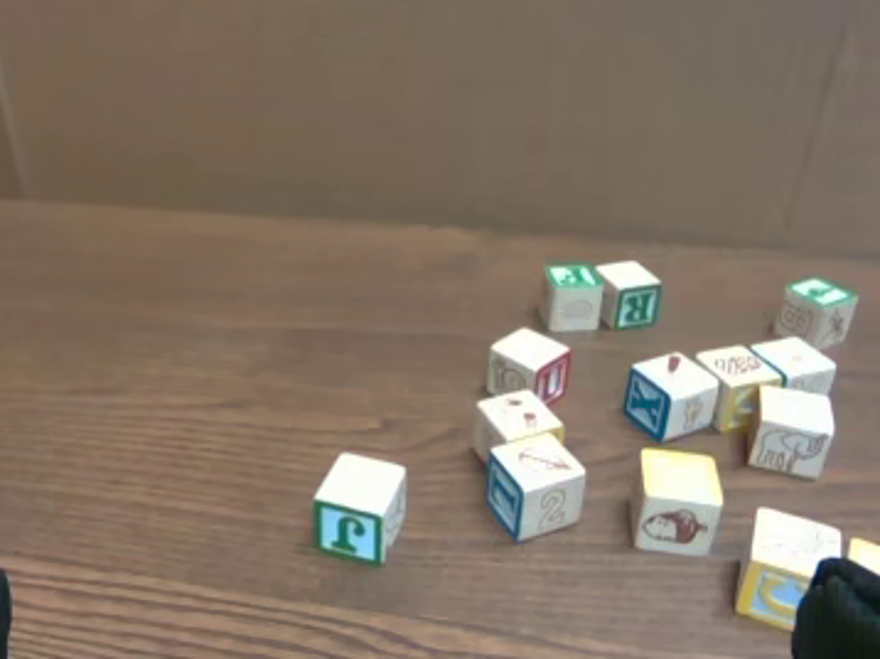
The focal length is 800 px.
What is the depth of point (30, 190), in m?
0.751
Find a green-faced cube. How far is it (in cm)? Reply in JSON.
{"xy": [632, 291], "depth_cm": 47.6}
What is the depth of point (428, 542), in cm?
33.8
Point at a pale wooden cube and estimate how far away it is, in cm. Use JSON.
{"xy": [677, 500], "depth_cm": 31.6}
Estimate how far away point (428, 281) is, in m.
0.551
